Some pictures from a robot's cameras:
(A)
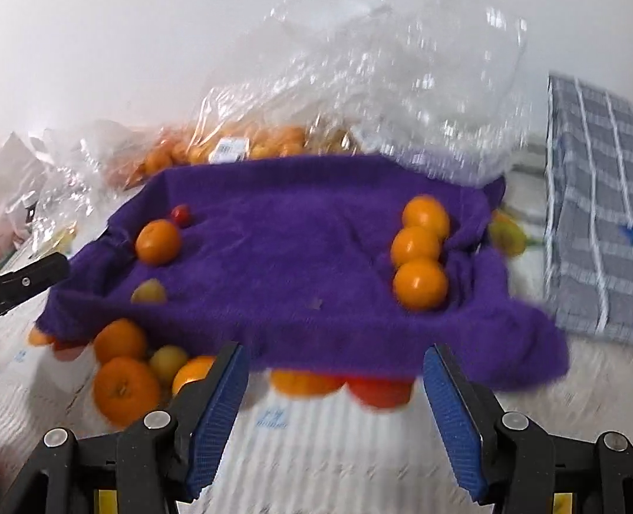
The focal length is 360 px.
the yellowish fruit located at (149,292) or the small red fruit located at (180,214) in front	yellowish fruit
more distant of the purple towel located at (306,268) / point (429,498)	purple towel located at (306,268)
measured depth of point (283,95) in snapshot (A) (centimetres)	43
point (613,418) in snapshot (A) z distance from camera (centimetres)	14
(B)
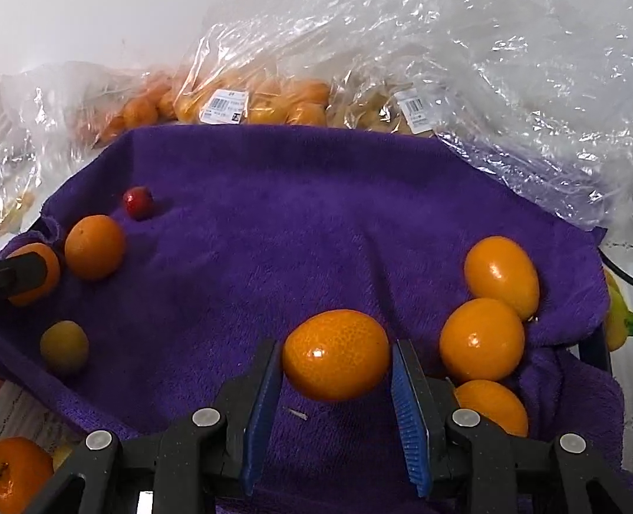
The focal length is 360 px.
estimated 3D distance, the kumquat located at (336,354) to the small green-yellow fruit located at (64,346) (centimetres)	13
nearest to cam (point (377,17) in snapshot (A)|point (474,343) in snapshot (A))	point (474,343) in snapshot (A)
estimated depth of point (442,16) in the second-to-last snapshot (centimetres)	23
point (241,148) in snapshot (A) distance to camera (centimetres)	43
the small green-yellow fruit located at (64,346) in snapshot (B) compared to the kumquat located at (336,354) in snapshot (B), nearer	kumquat
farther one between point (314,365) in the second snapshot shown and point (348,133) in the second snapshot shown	point (348,133) in the second snapshot shown
